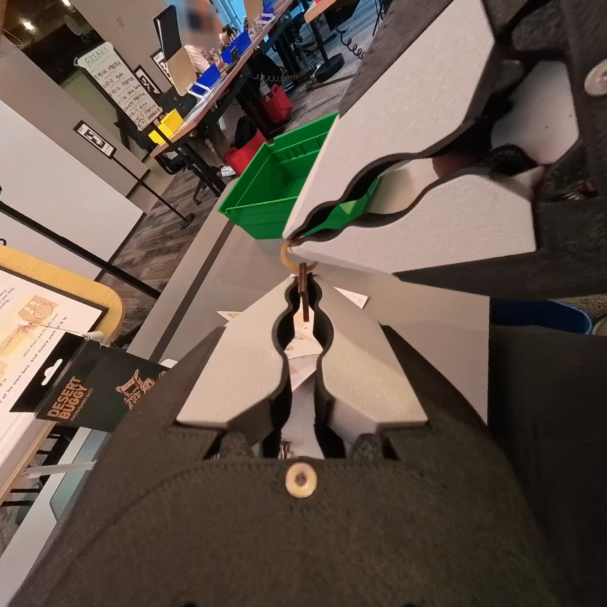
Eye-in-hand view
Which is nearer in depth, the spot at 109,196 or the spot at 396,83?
the spot at 396,83
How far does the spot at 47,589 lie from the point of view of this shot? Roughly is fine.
4 cm
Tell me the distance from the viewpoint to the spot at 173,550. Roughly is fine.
4 cm
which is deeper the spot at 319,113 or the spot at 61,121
the spot at 61,121
